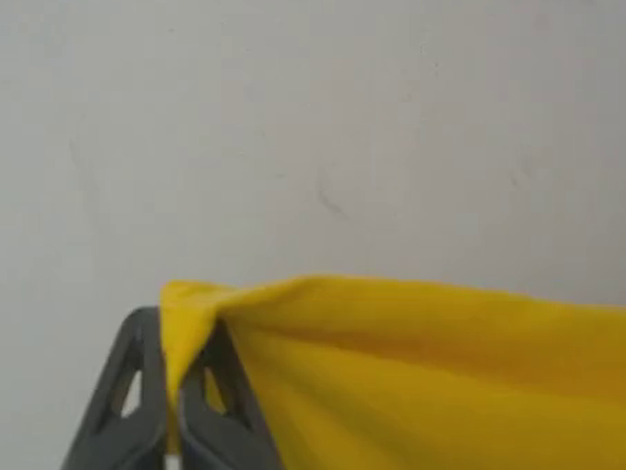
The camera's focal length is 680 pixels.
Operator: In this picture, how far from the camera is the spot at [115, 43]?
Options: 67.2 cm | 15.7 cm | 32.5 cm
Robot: 32.5 cm
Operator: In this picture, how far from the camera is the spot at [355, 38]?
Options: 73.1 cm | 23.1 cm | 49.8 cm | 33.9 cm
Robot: 33.9 cm
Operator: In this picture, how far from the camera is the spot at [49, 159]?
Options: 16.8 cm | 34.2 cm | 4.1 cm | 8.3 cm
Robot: 34.2 cm
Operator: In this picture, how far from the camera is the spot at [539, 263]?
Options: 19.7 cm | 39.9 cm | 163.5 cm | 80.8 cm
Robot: 39.9 cm
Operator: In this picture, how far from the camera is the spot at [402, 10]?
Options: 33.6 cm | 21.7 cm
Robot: 33.6 cm
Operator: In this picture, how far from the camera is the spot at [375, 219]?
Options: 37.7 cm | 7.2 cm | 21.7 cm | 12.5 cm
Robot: 37.7 cm
